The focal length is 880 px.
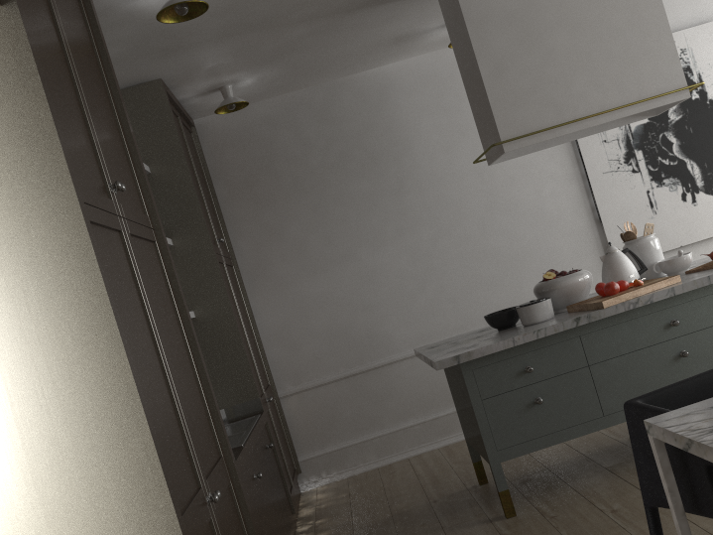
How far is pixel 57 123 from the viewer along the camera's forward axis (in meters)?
2.04

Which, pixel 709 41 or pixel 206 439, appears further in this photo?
pixel 709 41

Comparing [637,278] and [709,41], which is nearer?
[637,278]

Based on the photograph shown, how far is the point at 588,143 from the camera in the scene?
18.0 ft

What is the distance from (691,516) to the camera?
2.98 metres

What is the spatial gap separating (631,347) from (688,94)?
1223mm

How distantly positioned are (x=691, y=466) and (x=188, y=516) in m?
1.25

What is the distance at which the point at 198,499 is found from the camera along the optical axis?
2.38m

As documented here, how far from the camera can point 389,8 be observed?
173 inches

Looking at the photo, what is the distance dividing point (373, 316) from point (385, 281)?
0.23 metres

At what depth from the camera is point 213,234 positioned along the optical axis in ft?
16.0

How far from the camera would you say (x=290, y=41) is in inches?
175

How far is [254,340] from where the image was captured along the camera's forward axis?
5310mm

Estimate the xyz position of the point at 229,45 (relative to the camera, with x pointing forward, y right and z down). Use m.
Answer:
(4.23, -0.60, -1.05)

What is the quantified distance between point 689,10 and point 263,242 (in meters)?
3.10

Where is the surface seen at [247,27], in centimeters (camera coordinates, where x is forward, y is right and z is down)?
(405, -49, -109)

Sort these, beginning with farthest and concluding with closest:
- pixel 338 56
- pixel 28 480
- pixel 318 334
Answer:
pixel 318 334 → pixel 338 56 → pixel 28 480

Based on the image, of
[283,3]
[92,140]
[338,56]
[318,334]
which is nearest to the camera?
[92,140]

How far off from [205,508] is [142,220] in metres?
0.95

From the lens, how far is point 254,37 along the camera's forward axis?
4219 mm

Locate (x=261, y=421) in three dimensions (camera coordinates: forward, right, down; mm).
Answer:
(4141, -446, 723)

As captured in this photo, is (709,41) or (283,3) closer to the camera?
(283,3)

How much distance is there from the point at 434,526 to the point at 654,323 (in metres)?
1.29
